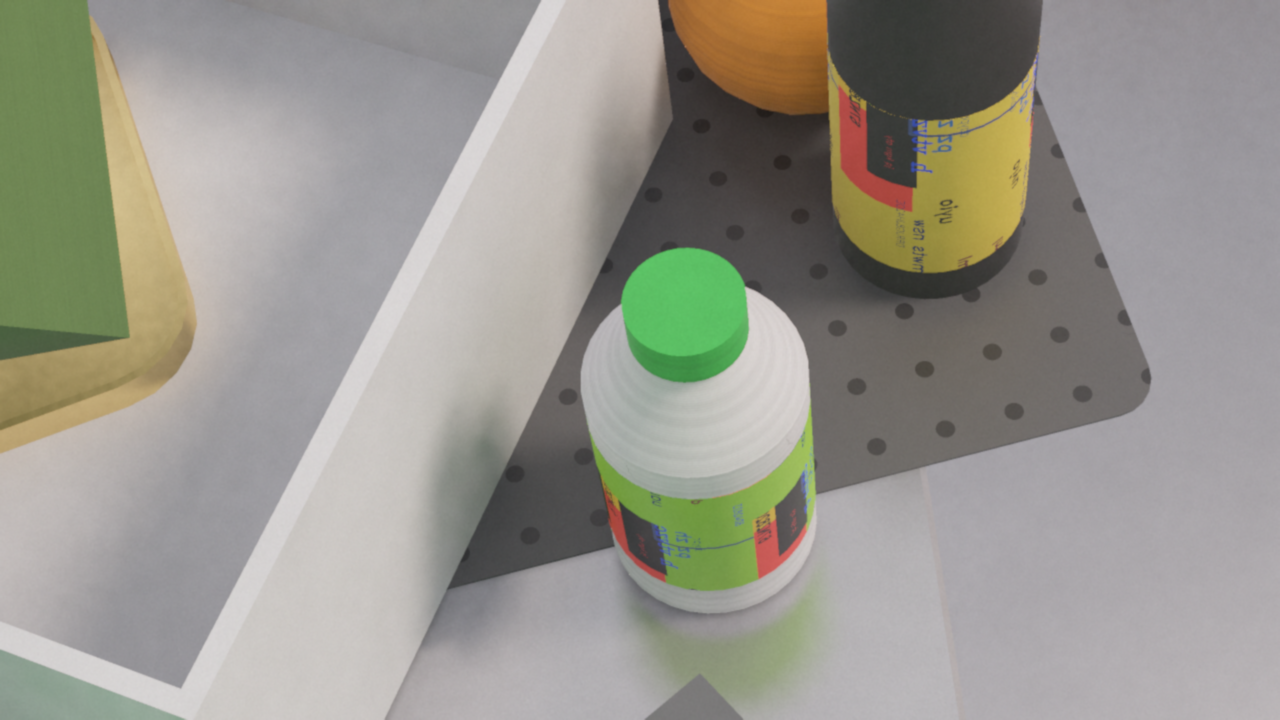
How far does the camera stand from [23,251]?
0.58 m

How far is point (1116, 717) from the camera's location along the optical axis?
1567 millimetres

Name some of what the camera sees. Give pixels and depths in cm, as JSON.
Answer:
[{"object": "bottle", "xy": [702, 434], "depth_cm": 60.0}]

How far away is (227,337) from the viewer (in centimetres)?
73.1

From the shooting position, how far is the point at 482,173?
2.016 feet

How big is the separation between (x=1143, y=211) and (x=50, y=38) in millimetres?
1245

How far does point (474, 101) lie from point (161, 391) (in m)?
0.13

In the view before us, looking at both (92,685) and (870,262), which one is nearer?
(92,685)

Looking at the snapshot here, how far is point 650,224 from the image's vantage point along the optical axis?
29.19 inches

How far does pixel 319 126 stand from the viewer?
766mm

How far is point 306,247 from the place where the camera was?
0.74m

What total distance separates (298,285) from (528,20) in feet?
0.34

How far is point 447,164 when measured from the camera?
2.477 ft

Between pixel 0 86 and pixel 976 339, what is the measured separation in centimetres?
28.6

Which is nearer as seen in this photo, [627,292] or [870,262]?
[627,292]

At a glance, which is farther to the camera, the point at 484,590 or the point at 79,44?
the point at 484,590

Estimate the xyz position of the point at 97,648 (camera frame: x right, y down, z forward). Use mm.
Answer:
(-151, 80, 685)

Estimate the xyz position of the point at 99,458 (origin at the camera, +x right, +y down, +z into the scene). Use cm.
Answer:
(-15.7, 2.9, 71.4)
